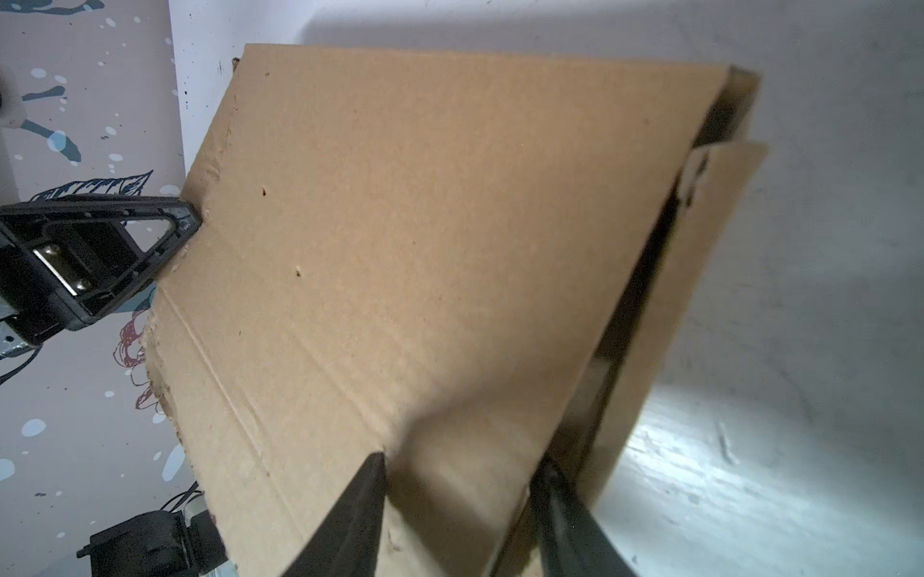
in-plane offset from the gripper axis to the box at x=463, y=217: 2 mm to the right / 62 mm up
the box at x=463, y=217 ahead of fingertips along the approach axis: 26 mm
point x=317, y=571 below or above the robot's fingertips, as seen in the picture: below
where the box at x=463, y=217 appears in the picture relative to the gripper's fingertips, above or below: above
